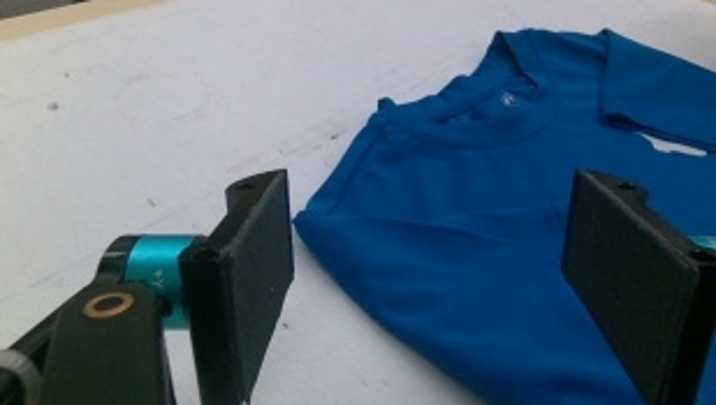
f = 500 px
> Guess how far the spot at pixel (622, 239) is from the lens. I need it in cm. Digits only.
8.7
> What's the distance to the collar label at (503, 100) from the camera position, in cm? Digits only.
29.2
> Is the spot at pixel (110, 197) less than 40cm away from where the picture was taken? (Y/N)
Y.
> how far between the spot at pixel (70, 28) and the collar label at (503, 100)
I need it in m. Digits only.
0.286
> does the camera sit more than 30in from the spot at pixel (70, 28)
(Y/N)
N.
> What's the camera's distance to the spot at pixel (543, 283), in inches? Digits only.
7.7
